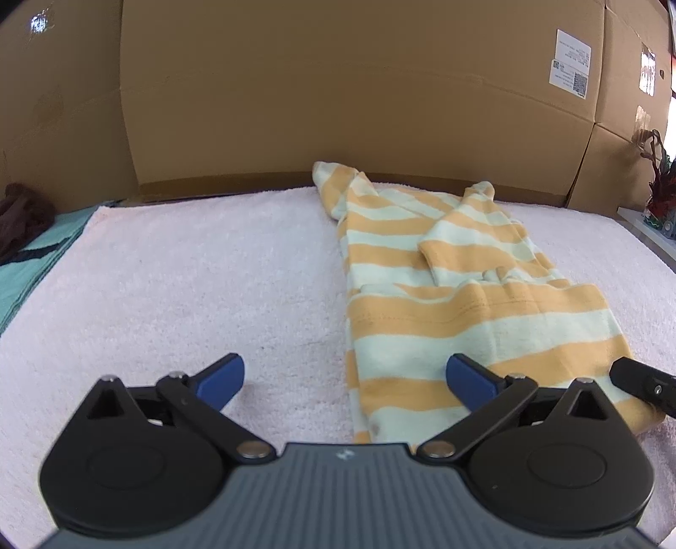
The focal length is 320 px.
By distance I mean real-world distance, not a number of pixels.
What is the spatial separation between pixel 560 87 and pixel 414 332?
1.373 feet

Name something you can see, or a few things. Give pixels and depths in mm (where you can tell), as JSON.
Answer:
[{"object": "dark brown garment", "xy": [21, 216]}, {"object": "teal cloth", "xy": [38, 254]}, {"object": "shirt", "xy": [465, 304], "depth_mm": 168}, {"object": "sleeve", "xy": [456, 241], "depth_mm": 240}, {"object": "pink towel", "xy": [190, 275], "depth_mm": 230}, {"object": "white label", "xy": [571, 63], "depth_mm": 274}]

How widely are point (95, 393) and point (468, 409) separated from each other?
0.442ft

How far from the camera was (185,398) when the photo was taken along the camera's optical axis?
0.077 m

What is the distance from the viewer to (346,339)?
184 millimetres

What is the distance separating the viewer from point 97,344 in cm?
16.2

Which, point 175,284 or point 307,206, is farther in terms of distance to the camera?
point 307,206

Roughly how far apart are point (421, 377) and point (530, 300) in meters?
0.086

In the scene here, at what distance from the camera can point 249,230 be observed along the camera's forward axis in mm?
289

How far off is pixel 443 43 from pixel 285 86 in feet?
0.623

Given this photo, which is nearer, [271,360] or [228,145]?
[271,360]

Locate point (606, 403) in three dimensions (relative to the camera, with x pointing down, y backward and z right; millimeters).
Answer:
(39, -71, 84)

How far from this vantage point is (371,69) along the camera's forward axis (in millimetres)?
295

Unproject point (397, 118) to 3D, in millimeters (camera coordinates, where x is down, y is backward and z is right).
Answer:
(-195, -337, 59)

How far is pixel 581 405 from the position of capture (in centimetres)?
8.1

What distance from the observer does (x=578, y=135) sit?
34.6 centimetres

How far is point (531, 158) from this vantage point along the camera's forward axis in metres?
0.374

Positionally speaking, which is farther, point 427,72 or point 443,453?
point 427,72
